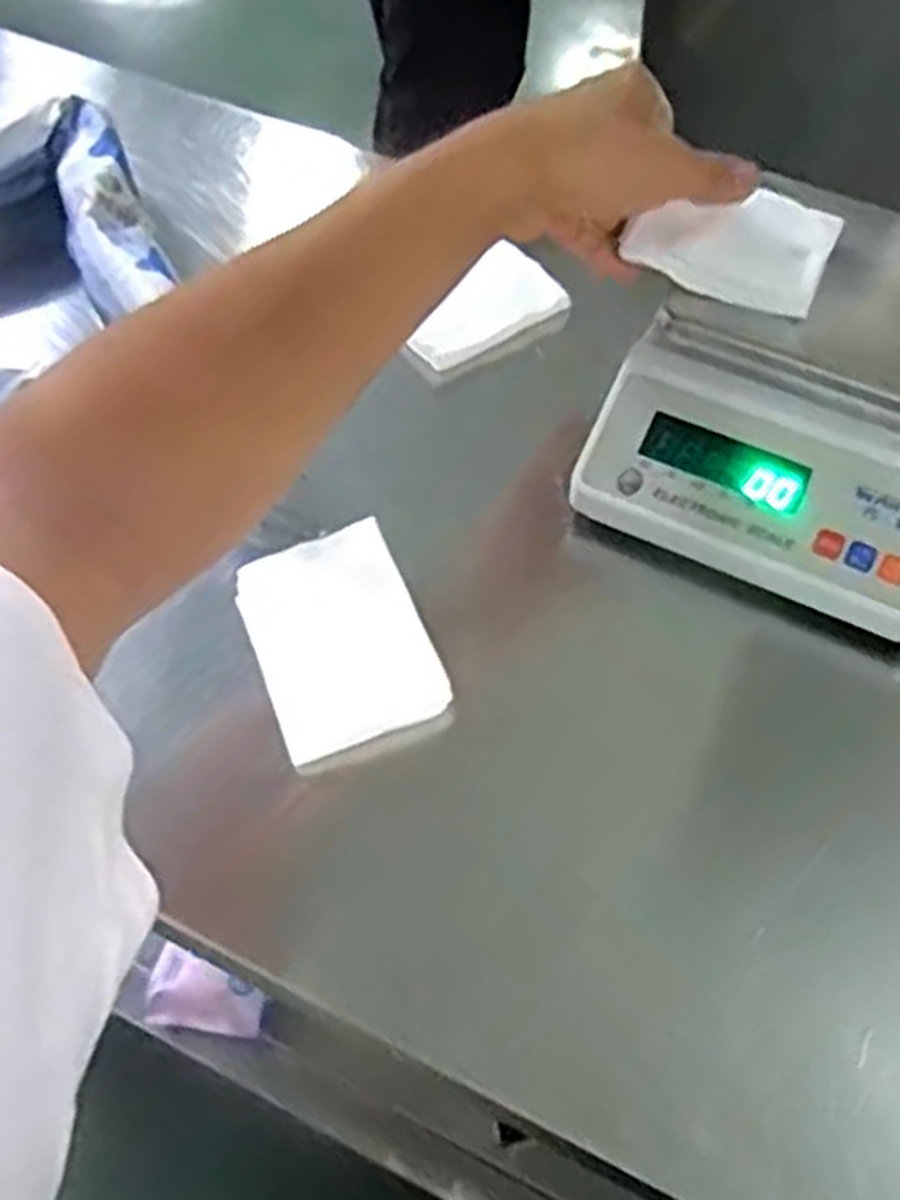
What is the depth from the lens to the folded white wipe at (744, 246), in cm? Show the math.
Opposite edges: (626, 223), (814, 298)
True size parallel to the image plane: about 10.1 cm
Apparent size = sqrt((814 - 626)^2 + (298 - 223)^2) = 202 px
Focal length: about 1080 px
Depth = focal length * true size / apparent size = 1080 * 10.1 / 202 = 54.0 cm
